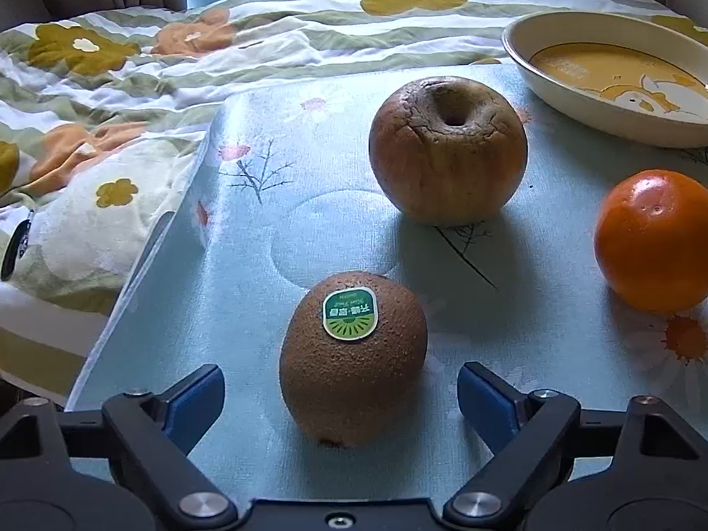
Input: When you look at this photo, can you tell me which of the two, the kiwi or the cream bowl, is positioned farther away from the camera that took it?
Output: The cream bowl
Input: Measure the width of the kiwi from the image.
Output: About 4.6 cm
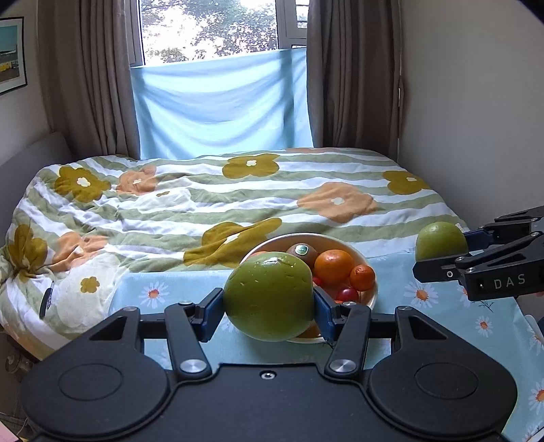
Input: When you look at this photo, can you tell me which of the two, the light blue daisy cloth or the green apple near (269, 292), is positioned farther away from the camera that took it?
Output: The light blue daisy cloth
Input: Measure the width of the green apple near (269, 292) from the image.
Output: About 4.7 cm
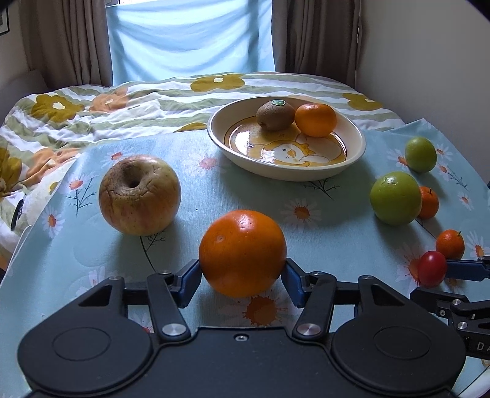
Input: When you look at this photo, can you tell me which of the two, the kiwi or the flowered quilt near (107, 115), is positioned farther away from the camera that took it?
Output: The flowered quilt
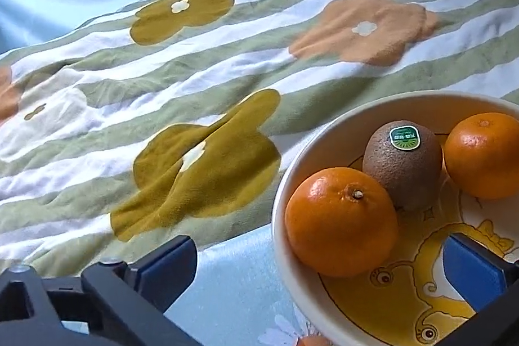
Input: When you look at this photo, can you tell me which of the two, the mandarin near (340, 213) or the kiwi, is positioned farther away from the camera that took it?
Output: The kiwi
